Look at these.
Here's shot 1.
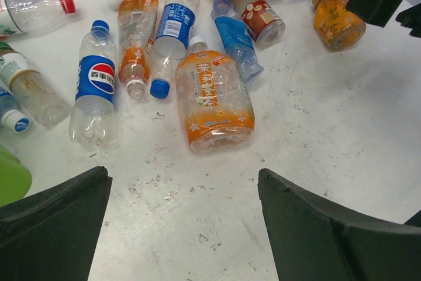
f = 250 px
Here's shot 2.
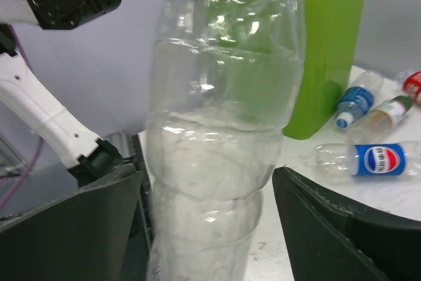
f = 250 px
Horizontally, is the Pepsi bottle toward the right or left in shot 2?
Right.
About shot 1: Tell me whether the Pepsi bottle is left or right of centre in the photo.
Left.
